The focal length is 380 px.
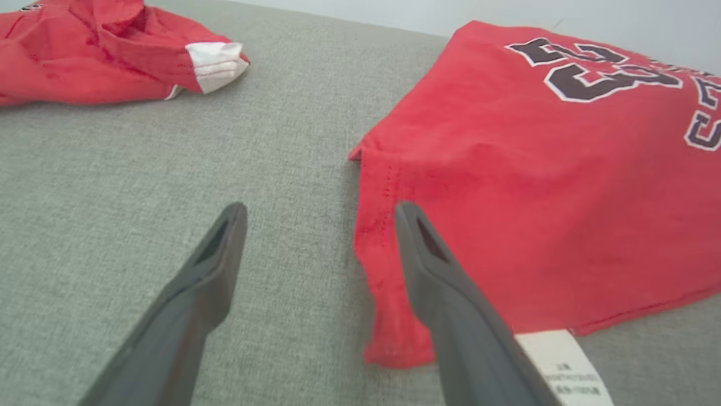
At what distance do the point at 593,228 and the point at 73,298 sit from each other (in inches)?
9.13

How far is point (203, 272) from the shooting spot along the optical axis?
78 mm

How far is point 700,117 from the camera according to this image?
9.73 inches

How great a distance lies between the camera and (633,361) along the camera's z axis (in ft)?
0.524

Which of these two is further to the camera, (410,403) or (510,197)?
(510,197)

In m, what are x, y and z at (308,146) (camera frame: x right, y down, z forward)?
(-0.030, -0.032, 0.212)

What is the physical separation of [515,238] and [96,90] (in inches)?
9.37

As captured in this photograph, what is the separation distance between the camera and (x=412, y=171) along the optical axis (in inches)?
6.97

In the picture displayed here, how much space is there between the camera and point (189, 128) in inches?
8.21

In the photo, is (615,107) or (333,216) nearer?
(333,216)

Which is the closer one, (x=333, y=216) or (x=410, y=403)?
(x=410, y=403)

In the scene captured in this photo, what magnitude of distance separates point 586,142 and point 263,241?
176mm

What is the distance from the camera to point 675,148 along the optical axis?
23.1 cm

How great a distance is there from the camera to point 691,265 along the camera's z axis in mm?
192

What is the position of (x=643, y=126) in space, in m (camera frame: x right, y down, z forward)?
(0.155, -0.042, 0.217)

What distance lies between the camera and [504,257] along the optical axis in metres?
0.169

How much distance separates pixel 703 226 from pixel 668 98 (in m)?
0.079
